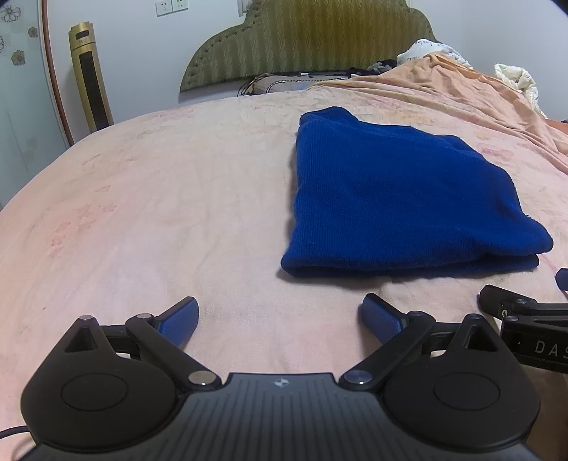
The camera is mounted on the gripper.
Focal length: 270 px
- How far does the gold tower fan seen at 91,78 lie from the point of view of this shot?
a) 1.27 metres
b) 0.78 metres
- b) 0.78 metres
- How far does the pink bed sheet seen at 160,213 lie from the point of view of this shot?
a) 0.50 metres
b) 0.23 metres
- b) 0.23 metres
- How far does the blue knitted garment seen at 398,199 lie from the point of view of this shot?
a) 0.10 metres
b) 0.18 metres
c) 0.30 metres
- b) 0.18 metres
